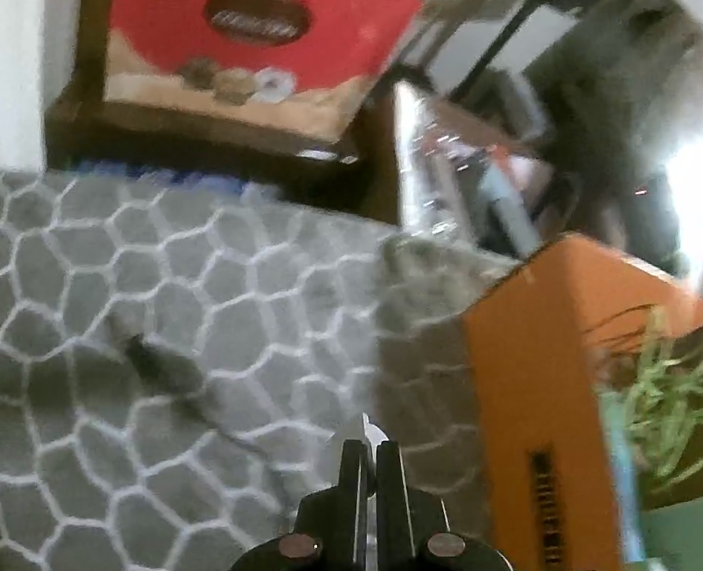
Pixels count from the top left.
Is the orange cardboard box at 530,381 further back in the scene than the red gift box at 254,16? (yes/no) No
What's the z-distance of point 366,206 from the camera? 62.6 centimeters
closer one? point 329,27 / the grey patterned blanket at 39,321 The grey patterned blanket at 39,321
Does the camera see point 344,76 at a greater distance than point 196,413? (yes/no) Yes
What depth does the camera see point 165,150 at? 54.5 centimeters
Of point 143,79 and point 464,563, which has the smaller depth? Point 464,563
